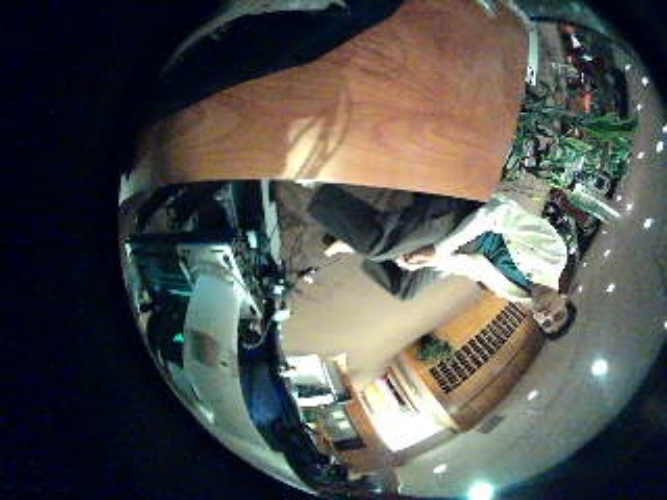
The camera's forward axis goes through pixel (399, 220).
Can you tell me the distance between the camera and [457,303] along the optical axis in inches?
141.39

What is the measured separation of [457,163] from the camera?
0.223 m

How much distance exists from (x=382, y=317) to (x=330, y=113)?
2433 mm

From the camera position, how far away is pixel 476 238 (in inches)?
26.36

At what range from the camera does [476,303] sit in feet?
14.628

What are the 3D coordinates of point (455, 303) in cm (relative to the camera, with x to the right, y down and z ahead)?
(136.5, 205.2, 346.9)

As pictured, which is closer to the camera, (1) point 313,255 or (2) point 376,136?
(2) point 376,136

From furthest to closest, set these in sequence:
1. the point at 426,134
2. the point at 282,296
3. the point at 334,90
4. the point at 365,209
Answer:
the point at 282,296 → the point at 365,209 → the point at 426,134 → the point at 334,90

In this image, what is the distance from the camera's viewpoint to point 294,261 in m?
0.965

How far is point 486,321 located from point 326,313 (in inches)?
189.01

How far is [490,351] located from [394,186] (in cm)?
577.2

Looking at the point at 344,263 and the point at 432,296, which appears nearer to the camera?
the point at 344,263

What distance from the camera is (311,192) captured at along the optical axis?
0.819m

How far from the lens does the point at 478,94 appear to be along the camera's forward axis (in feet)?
0.583

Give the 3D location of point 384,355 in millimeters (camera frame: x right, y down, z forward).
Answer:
(-389, 3355, 3107)

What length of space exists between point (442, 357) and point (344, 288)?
387.3 centimetres

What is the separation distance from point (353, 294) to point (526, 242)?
59.85 inches

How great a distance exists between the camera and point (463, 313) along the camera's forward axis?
4266mm

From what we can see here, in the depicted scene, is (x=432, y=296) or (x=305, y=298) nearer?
(x=305, y=298)

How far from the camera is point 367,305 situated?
167.9cm

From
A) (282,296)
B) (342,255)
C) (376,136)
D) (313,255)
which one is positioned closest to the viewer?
(376,136)

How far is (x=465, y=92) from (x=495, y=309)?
5.861 metres

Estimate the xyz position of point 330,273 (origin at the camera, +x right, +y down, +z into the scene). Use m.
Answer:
(-0.577, 0.444, 1.189)
